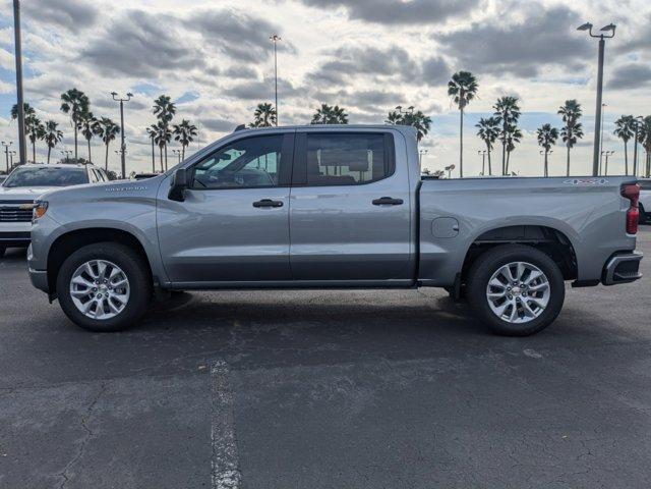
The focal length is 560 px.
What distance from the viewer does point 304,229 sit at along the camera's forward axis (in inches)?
208

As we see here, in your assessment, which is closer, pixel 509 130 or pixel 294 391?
pixel 294 391

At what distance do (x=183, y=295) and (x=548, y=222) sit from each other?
177 inches

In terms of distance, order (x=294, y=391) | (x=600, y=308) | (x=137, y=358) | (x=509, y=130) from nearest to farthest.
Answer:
(x=294, y=391)
(x=137, y=358)
(x=600, y=308)
(x=509, y=130)

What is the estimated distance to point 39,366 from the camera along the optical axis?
454cm

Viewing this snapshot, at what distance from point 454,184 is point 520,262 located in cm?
97

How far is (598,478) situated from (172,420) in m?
2.46

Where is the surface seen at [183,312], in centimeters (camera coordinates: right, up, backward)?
(-164, -78, -641)

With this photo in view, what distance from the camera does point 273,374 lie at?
432cm

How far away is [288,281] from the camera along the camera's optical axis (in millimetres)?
5441

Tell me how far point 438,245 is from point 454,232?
18 centimetres

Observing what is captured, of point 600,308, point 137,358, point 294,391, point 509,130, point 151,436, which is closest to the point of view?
point 151,436

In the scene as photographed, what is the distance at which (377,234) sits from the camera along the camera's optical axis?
5.29 metres

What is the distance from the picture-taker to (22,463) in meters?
2.99

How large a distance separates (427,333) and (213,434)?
2764mm

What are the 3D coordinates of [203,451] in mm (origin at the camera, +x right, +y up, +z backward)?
(-681, -1160, -3113)

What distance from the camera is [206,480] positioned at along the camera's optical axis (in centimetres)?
284

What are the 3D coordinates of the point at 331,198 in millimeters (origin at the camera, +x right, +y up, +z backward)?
(53, 440, -5281)

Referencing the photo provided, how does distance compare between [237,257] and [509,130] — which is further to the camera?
[509,130]

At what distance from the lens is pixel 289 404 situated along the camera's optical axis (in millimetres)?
3750

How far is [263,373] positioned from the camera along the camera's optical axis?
171 inches

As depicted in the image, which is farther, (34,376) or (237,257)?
(237,257)

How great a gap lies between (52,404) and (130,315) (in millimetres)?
1715
